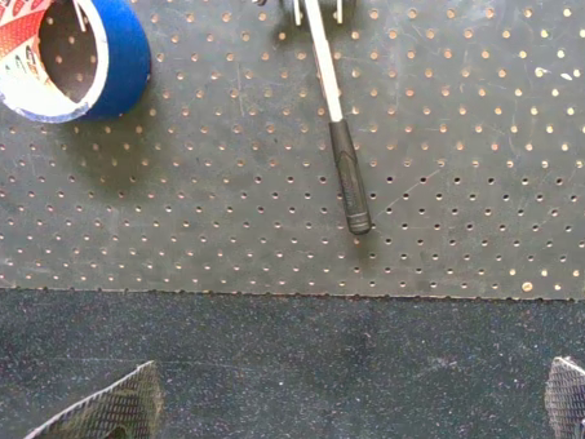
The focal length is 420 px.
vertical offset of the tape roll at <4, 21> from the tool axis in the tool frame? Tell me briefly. Go 6.7 cm up.
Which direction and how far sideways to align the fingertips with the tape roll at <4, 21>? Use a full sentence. The TCP must translate sideways to align with the tape roll at <4, 21>, by 23.5 cm left.
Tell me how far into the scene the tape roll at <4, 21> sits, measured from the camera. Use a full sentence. The tape roll at <4, 21> lies at roughly 27.7 cm from the camera.
